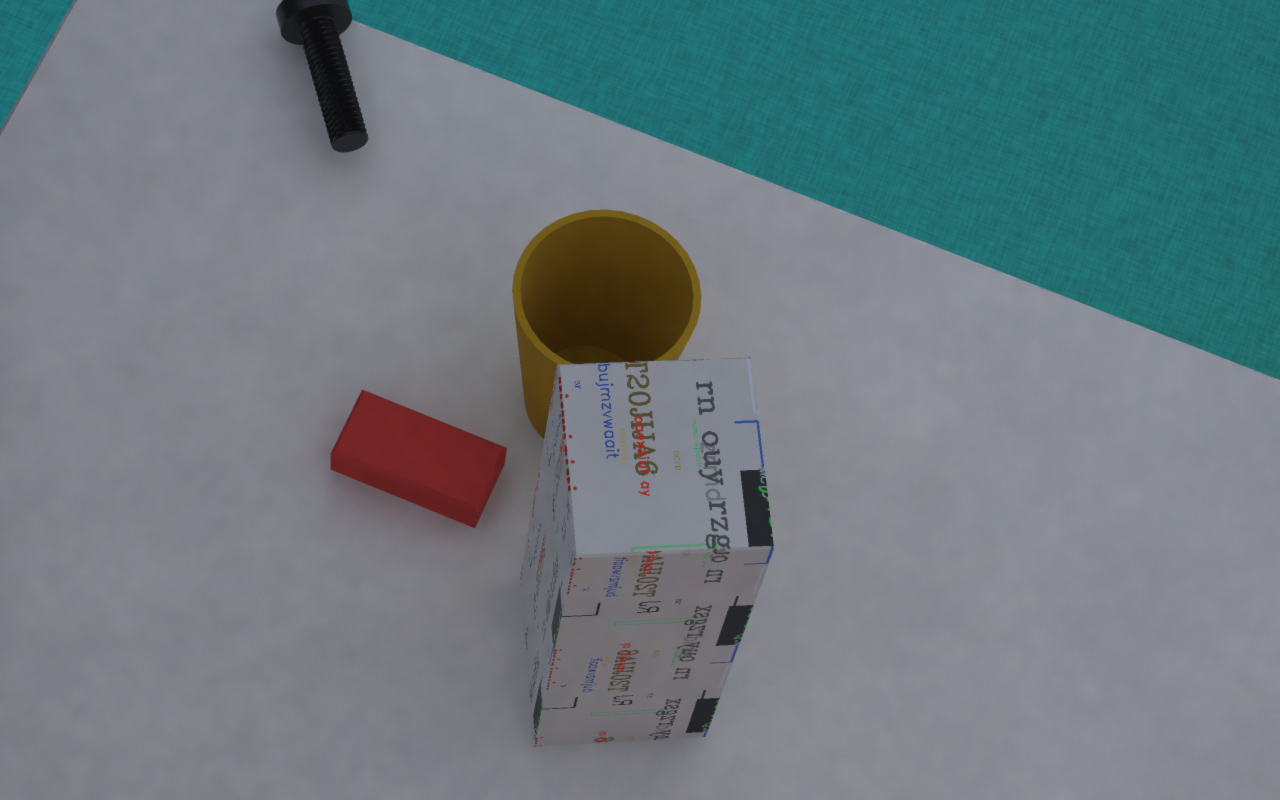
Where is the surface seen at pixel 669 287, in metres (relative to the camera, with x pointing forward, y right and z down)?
(1.182, 0.011, -0.043)

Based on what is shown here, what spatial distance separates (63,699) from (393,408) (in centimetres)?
16.8

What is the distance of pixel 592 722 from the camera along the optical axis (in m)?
1.154

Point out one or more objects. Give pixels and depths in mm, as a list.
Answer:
- cup (599, 299): 1215 mm
- block (418, 458): 1199 mm

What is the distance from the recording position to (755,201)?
128.4 centimetres

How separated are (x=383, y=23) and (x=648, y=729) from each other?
964mm

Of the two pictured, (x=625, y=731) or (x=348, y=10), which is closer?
(x=625, y=731)

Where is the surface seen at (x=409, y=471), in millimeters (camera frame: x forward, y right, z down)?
(1197, -89, 28)

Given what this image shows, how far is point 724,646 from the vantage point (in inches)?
42.99

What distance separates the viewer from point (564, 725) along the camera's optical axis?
1154 millimetres

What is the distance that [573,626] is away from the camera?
106.0 centimetres

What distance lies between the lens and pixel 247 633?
1.182m

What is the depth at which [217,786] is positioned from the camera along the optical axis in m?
1.155

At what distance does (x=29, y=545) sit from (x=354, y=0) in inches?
36.05

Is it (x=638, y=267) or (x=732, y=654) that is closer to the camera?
(x=732, y=654)

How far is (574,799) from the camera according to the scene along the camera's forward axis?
1167 mm

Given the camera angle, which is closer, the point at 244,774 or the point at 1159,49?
the point at 244,774

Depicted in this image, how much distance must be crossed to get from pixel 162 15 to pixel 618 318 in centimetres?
24.1
